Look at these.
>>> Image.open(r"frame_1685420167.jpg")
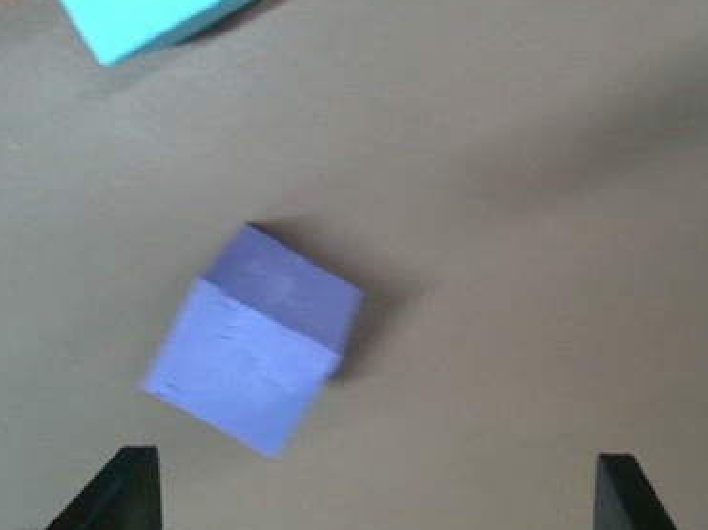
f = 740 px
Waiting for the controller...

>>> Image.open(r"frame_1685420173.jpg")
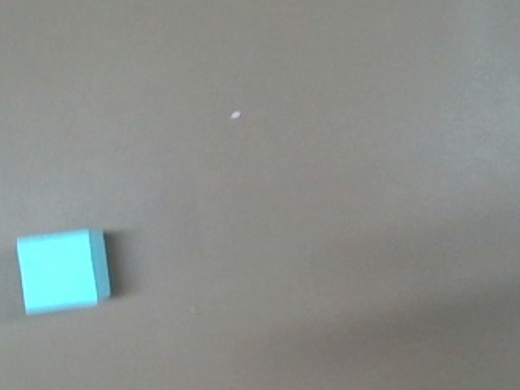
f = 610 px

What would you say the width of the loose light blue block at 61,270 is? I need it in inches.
2.8 inches
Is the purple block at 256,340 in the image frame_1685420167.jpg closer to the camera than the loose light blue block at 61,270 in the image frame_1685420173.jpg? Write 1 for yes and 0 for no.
1
